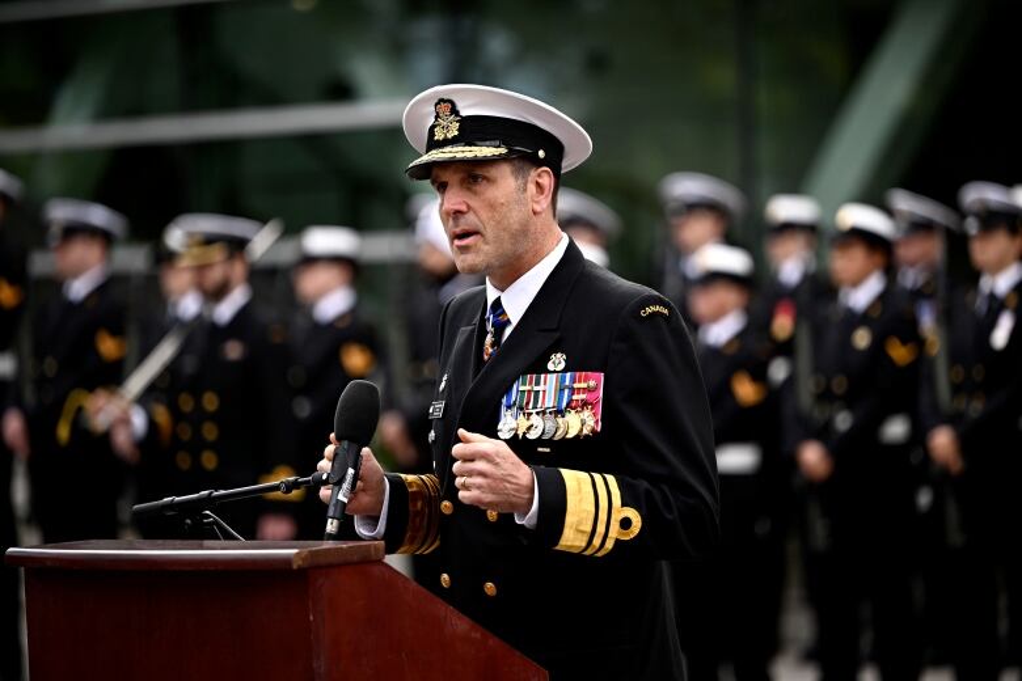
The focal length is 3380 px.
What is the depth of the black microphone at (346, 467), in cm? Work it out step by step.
Edge pixels: (365, 379), (329, 540)
Real size parallel to the image plane ≈ 30.6 cm
Apparent size = sqrt((365 - 329)^2 + (540 - 379)^2) = 165 px
Depth = focal length * real size / apparent size = 3380 * 30.6 / 165 = 626.8 cm
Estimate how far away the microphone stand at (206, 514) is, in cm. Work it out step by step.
Edge pixels: (133, 514), (329, 482)
Real size parallel to the image plane ≈ 37.8 cm
Apparent size = sqrt((329 - 133)^2 + (514 - 482)^2) = 199 px
Depth = focal length * real size / apparent size = 3380 * 37.8 / 199 = 642.0 cm
